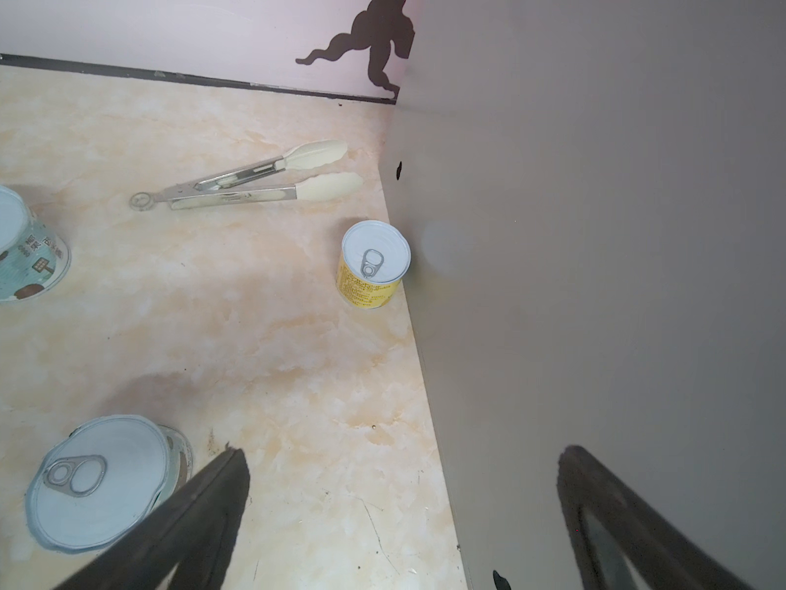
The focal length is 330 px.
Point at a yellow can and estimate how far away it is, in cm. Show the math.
Pixel: (376, 250)
Opposite edges: (340, 259), (407, 269)
Size in pixels = √((407 − 340)² + (269 − 259)²) = 68 px
True size ≈ 7.1 cm
Depth = focal length × true size ÷ size in pixels = 330 × 7.1 ÷ 68 = 34.5 cm
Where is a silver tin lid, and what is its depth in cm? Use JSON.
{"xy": [98, 484], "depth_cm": 21.0}
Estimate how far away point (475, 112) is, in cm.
24.8
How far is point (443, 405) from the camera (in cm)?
31.8
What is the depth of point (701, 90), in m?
0.115
